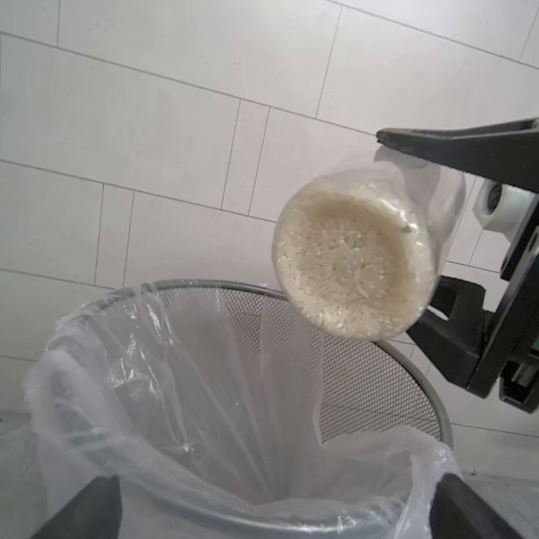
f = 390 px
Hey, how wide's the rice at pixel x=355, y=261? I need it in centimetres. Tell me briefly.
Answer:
My estimate is 6.0 cm.
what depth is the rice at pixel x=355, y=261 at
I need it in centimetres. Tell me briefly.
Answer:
14.1 cm.
